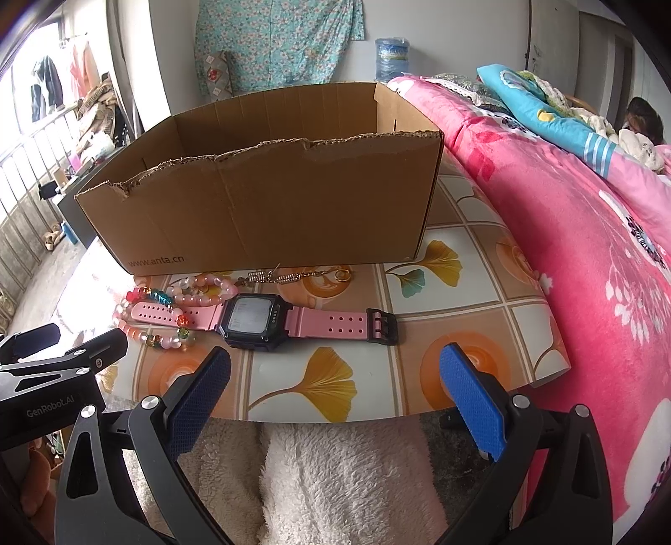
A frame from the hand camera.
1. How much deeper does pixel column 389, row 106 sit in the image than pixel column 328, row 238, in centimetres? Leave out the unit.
3.6
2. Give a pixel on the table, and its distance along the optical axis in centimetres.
column 482, row 260, 20.7 centimetres
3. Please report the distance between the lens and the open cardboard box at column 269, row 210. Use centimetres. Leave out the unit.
16.8
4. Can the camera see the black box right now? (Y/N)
N
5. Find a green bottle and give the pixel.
can't see any green bottle
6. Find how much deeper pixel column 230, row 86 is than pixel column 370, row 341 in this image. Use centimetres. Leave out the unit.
133.9
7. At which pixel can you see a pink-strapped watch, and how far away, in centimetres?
column 256, row 321, 16.8 centimetres
